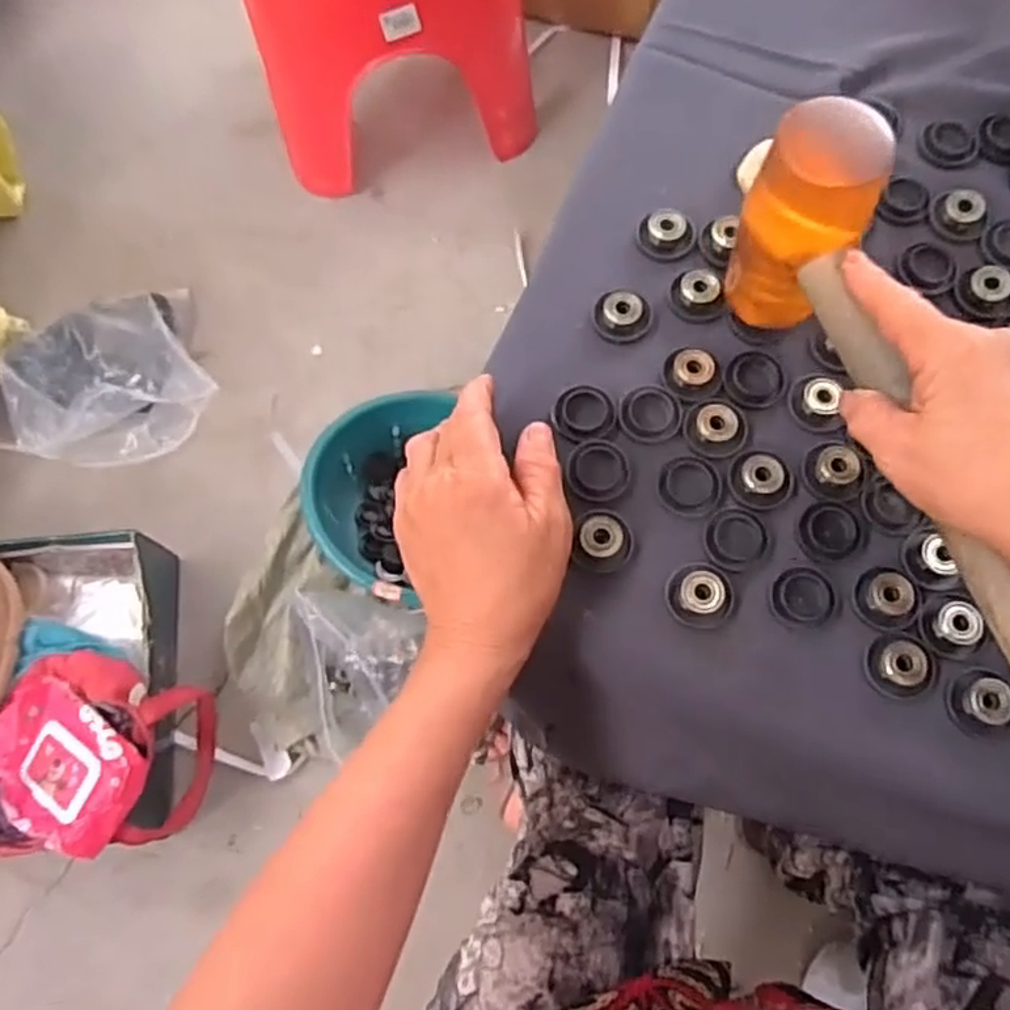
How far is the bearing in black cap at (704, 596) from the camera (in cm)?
40.9
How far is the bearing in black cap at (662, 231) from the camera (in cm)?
47.1
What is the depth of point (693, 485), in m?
0.42
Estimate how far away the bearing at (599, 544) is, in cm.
40.2
